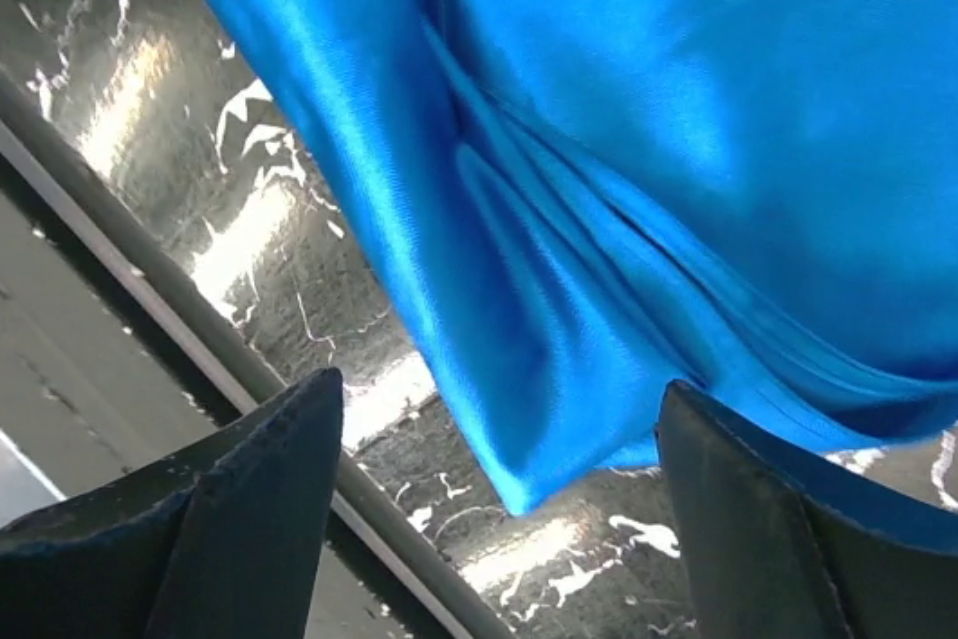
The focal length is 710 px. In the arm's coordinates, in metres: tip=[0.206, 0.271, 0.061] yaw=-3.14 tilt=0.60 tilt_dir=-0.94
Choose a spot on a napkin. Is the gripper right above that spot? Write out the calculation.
Napkin: at (637, 130)
Where the gripper would land: (540, 330)
Error right in the picture: about 0.018 m
Error up in the picture: about 0.048 m
Picture right, in the arm's axes = (cos(yaw), sin(yaw)) = (cos(-3.14), sin(-3.14)) = (-1.000, -0.002)
Picture up, in the arm's axes = (-sin(yaw), cos(yaw)) = (0.002, -1.000)
Move = error right * picture right + error up * picture up = 0.018 * (-1.000, -0.002) + 0.048 * (0.002, -1.000) = (-0.018, -0.048) m
New position = tip + move = (0.206, 0.271) + (-0.018, -0.048) = (0.188, 0.223) m
Distance to move = sqrt((-0.018)^2 + (-0.048)^2) = 0.051 m
Lined up (within 0.02 m)? 0.051 >= 0.02, so no
